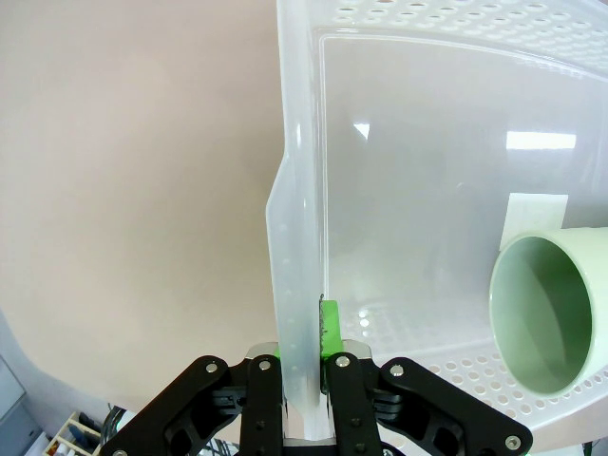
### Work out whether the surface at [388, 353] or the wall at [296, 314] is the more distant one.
surface at [388, 353]

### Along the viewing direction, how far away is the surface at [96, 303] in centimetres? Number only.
31.9

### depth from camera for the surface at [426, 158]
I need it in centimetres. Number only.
19.0

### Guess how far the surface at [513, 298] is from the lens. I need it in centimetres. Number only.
20.7

